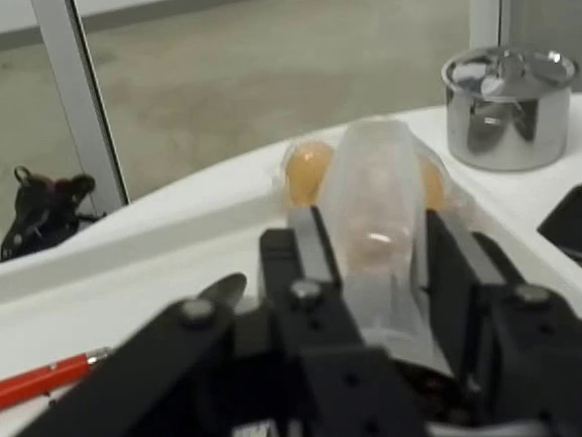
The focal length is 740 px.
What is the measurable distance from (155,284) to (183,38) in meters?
2.53

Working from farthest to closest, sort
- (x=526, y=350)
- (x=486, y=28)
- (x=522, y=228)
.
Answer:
(x=486, y=28)
(x=522, y=228)
(x=526, y=350)

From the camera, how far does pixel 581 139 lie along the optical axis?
1.966 feet

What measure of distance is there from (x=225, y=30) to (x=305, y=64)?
1.731 ft

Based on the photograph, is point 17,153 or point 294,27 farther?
point 294,27

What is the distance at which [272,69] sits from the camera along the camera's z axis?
2.54 m

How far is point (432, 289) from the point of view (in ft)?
0.54

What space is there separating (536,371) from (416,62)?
241.7 cm

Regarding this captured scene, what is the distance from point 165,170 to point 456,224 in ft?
6.32

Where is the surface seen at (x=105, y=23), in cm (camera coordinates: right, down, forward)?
(-80.0, -84.0, 310.0)

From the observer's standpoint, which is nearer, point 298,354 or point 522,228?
point 298,354

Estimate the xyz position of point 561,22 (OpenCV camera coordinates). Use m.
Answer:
(0.386, -0.282, 1.083)

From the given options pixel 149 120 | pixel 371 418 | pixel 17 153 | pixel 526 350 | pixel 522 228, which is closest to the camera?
pixel 371 418

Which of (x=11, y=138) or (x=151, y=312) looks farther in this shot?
(x=11, y=138)

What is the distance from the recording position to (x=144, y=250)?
20.85 inches

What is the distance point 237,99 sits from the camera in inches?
93.19

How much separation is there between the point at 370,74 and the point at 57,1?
1175 mm

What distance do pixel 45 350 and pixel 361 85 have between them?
1.98 meters

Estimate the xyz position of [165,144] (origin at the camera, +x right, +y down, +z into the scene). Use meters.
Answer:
(-0.374, -0.220, 2.172)

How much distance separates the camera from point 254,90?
2408 mm

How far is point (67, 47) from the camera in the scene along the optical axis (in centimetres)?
153.4

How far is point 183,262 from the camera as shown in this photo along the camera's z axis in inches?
20.83

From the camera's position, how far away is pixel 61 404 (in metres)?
0.10
